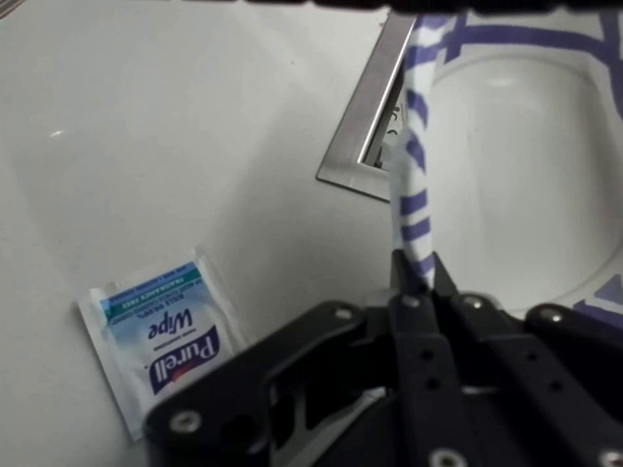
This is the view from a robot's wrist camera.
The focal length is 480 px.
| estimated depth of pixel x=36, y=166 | 223 millimetres |
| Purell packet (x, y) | x=167, y=331 |
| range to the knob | Knob not found |
